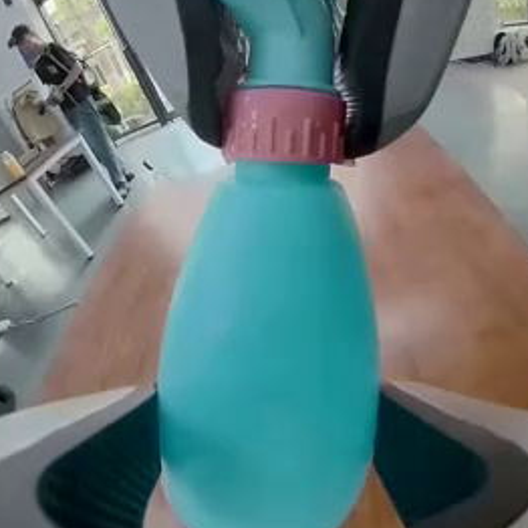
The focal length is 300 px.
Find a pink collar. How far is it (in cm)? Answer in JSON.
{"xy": [283, 127], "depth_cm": 6.2}
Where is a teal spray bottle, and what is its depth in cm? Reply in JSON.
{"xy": [265, 333], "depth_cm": 6.3}
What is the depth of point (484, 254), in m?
0.276
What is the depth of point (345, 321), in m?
0.067
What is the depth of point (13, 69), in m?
3.187
